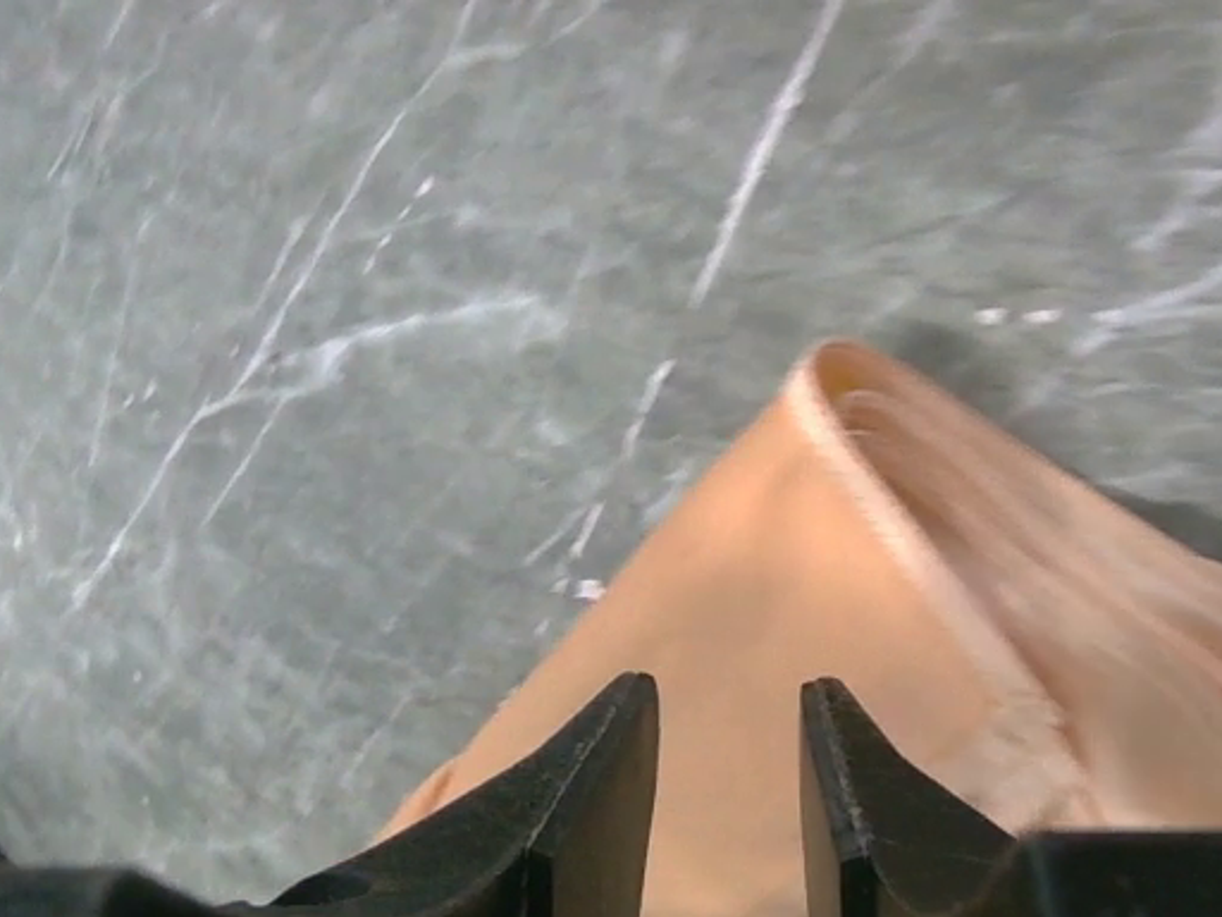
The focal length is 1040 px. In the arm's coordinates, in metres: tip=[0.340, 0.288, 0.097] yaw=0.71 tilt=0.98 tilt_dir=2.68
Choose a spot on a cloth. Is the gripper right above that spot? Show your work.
Cloth: at (886, 555)
Spot straight below the gripper: (919, 661)
Offset right in the picture ≈ -0.007 m
Offset up in the picture ≈ 0.021 m
Picture right, in the arm's axes = (cos(yaw), sin(yaw)) = (cos(0.71), sin(0.71)) = (0.758, 0.652)
Picture up, in the arm's axes = (-sin(yaw), cos(yaw)) = (-0.652, 0.758)
Move = offset right × picture right + offset up × picture up = -0.007 × (0.758, 0.652) + 0.021 × (-0.652, 0.758) = (-0.019, 0.011) m
New position = tip + move = (0.340, 0.288) + (-0.019, 0.011) = (0.321, 0.299) m
Length of the move = √((-0.019)² + 0.011²) = 0.022 m
Lined up (within 0.02 m)? 0.022 ≥ 0.02, so no
